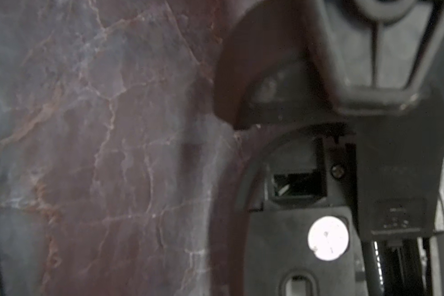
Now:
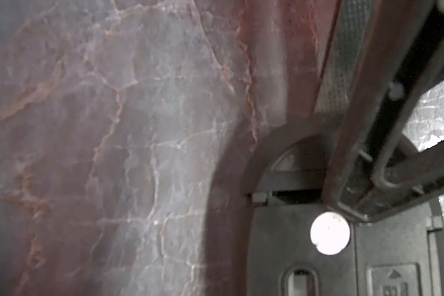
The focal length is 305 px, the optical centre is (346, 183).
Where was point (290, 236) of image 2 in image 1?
moved
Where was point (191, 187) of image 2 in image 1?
[183, 179]
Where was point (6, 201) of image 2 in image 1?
[25, 211]
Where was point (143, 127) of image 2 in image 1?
[134, 130]
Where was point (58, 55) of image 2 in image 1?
[57, 77]
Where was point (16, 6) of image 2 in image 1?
[20, 40]
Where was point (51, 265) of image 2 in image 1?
[67, 264]
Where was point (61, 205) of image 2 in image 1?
[71, 209]
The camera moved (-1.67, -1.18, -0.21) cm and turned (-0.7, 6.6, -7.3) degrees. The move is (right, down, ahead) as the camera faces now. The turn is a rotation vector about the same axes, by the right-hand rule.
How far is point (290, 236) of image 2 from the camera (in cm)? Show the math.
Match in image 1: it moved, so can't triangulate
Depth ~ 7.5 cm
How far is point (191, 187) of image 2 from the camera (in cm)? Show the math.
Match in image 1: (183, 179)
Lens distortion: small
Without the rotation = (183, 179) rotated by (0.7, -6.6, 7.3) degrees = (137, 150)
Parallax in x = 137 - 191 = -54 px
Pixels from centre = 137 - 346 = -209 px
Depth = (focal length * move right - pixels from centre * move ahead) / parallax = (305 * (-1.67) - (-209) * (-0.21)) / (-54) = (-509.35 - 43.89) / (-54) = -553.24 / (-54) = 10.2 cm
